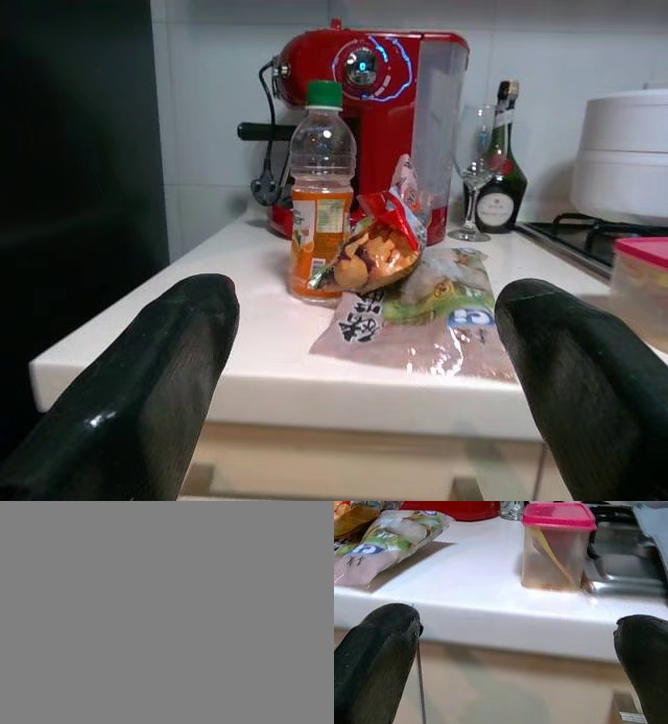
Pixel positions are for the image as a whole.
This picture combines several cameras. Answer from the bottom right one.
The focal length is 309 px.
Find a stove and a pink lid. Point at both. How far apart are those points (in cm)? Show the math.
Stove: at (626, 569), depth ≈ 29.8 cm
Pink lid: at (559, 515), depth ≈ 27.5 cm
Gap across the image ≈ 8.4 cm
Depth gap = 29.8 − 27.5 = 2.3 cm
Distance = √(gap across the image² + depth gap²) = √(8.4² + 2.3²) = 8.7 cm
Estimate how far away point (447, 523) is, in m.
0.390
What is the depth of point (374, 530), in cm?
31.1
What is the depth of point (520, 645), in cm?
25.7
